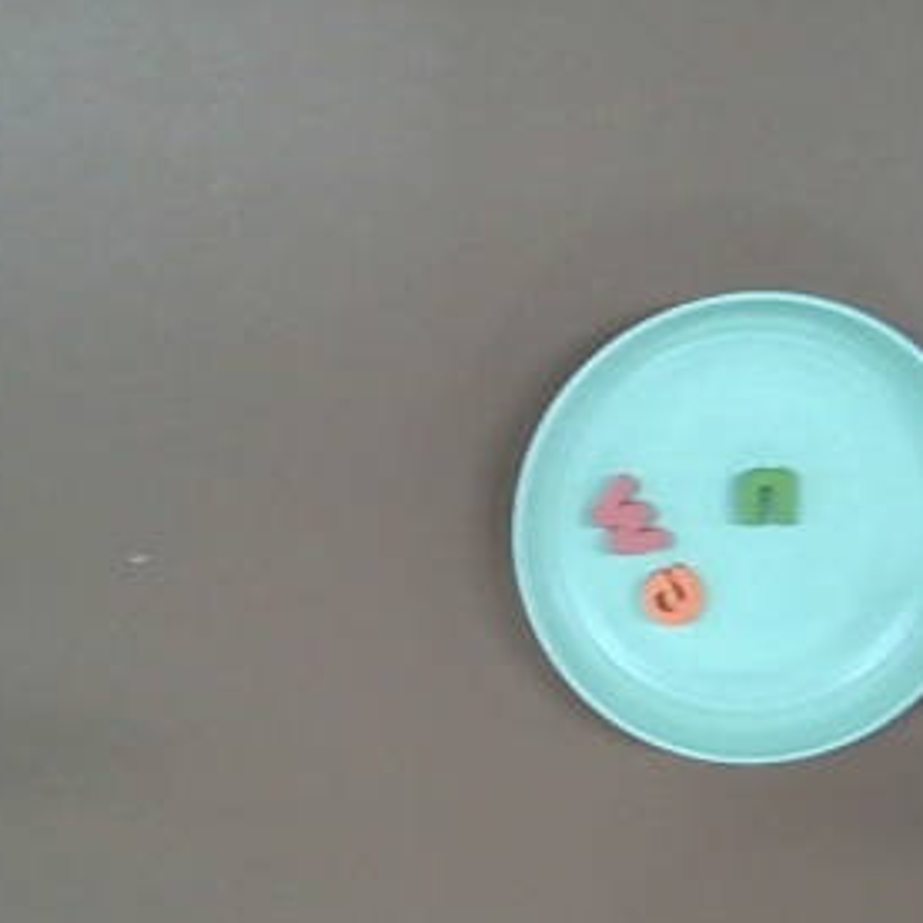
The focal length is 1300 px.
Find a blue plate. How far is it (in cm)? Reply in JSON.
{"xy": [810, 627], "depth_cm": 56.4}
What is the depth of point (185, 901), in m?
0.61
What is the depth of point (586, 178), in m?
0.52
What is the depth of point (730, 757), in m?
0.56
